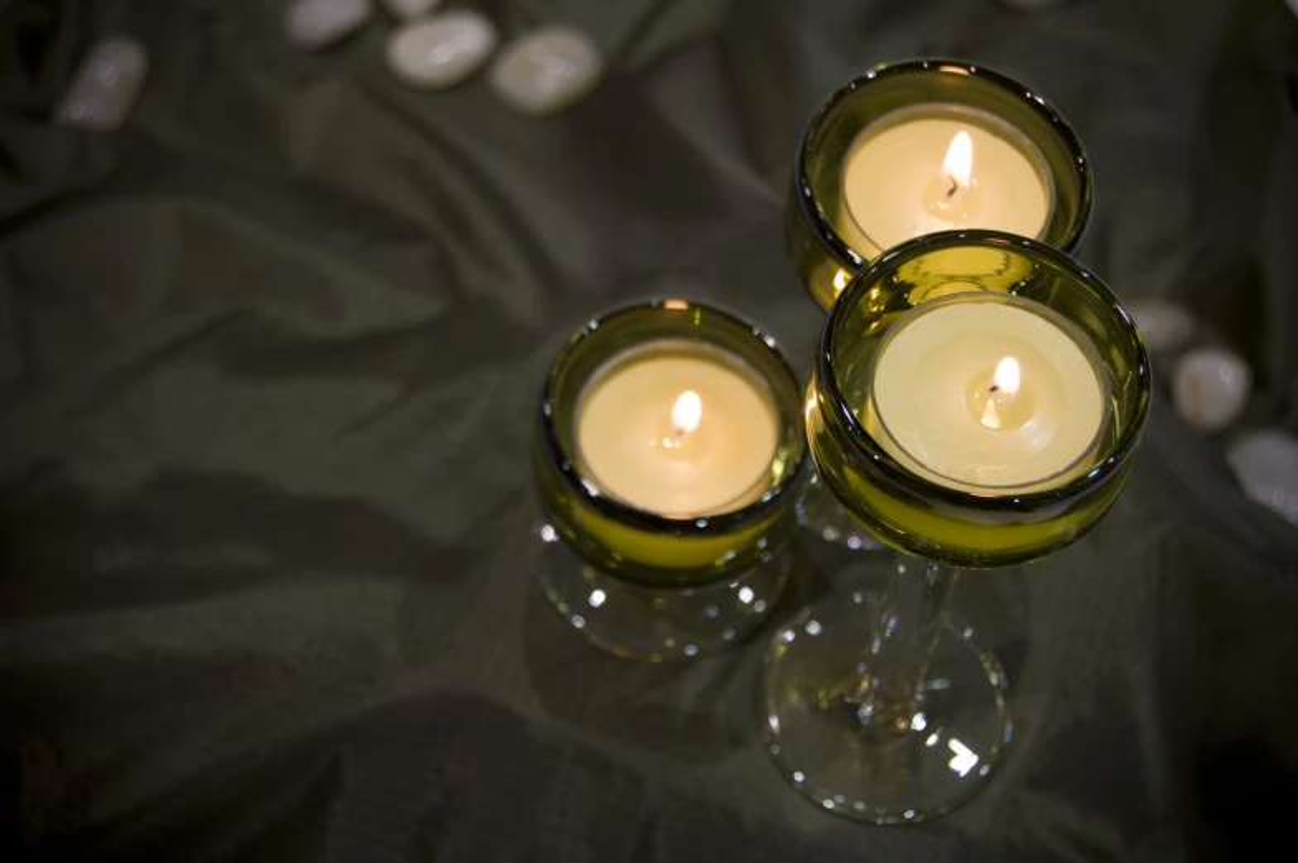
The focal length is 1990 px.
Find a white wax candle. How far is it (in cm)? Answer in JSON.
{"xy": [989, 395], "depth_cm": 33.6}
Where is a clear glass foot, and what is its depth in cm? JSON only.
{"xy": [658, 608], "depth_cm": 43.1}
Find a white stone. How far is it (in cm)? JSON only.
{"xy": [441, 48], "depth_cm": 49.9}
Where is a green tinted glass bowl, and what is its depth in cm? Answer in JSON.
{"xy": [946, 506], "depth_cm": 31.2}
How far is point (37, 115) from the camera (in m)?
0.489
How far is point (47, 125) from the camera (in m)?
0.477
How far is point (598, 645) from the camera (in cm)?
42.3
